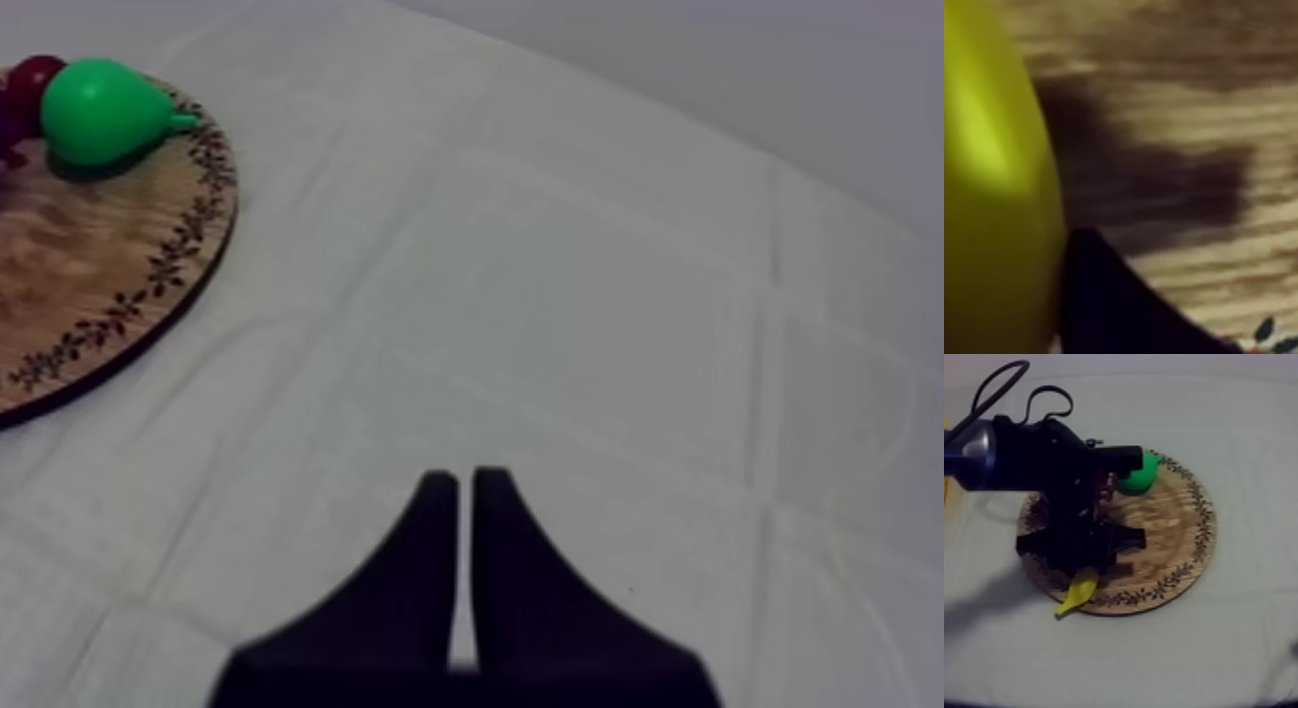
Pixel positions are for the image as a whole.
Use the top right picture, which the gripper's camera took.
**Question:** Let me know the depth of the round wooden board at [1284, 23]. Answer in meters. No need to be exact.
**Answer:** approximately 0.15 meters

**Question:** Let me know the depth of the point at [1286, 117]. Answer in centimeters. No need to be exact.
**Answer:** approximately 16 centimeters

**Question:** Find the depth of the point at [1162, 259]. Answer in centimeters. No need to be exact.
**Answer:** approximately 17 centimeters

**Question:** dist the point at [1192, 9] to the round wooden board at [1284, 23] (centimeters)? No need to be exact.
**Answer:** approximately 2 centimeters

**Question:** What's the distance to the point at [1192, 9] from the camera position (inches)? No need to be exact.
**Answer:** approximately 6 inches

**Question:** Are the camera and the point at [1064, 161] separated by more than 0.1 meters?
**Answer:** yes

